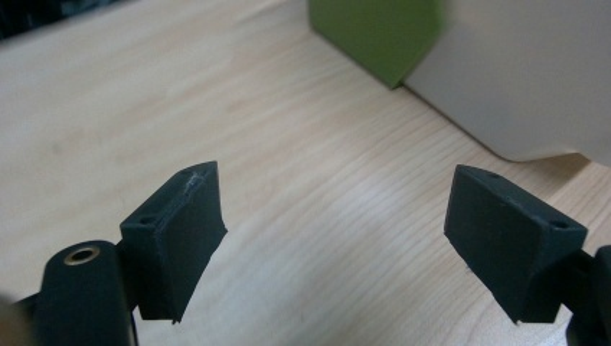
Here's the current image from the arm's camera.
Distance from the surface at (x=474, y=82) to the surface at (x=262, y=136) in centimeters?
14.4cm.

Distance from the surface at (x=379, y=43) to the surface at (x=525, y=198) in centimeters?
18.4cm.

Distance from the surface at (x=257, y=296) to the surface at (x=392, y=281) in centimeters?
7.3cm.

Which is nearer to the camera, would you say: the surface at (x=487, y=268) or the surface at (x=257, y=296)?
The surface at (x=487, y=268).

Measured from the camera, is the surface at (x=392, y=281) farther than the surface at (x=525, y=198)? Return a boolean.
True

distance from camera to the surface at (x=379, y=43) in centimeters?
23.0cm.

Which is closer to where the photo was taken from, the surface at (x=262, y=136) or the surface at (x=474, y=82)?
The surface at (x=474, y=82).

